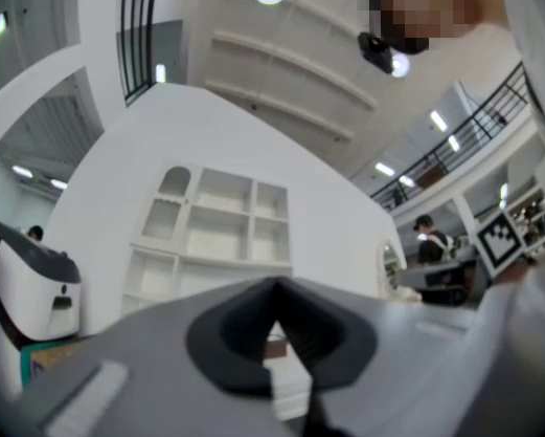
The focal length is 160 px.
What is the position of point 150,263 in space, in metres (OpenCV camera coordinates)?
(-0.804, 0.317, 0.888)

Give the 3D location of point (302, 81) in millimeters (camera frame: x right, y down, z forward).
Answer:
(914, -4092, 3637)

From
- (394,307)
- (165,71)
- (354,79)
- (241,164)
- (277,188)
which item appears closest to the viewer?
(394,307)

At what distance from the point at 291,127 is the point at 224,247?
16.804 feet

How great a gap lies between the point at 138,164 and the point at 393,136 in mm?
6330

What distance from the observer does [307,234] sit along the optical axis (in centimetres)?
141.6

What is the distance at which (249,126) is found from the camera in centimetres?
180.0

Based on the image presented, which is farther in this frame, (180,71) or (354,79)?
(354,79)

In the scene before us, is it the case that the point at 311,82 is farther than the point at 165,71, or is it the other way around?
the point at 311,82

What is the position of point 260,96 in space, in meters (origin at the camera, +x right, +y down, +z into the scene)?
(-0.375, -3.763, 4.040)

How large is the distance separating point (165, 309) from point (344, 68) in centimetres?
592.3

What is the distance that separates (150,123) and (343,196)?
2.44 metres

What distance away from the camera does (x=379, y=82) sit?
332.0cm

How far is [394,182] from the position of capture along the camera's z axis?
4221 mm

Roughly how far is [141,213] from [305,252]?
1226mm

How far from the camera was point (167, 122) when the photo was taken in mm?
1361

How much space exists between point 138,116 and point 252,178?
1.61 m

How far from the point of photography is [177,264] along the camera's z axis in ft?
2.51

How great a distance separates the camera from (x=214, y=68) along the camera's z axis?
128.92 inches

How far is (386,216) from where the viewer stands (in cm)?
212.1

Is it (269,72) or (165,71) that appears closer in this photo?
(165,71)

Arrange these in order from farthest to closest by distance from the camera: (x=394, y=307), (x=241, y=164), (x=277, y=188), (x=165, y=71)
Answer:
(x=165, y=71) → (x=241, y=164) → (x=277, y=188) → (x=394, y=307)

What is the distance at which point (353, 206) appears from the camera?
6.112 feet
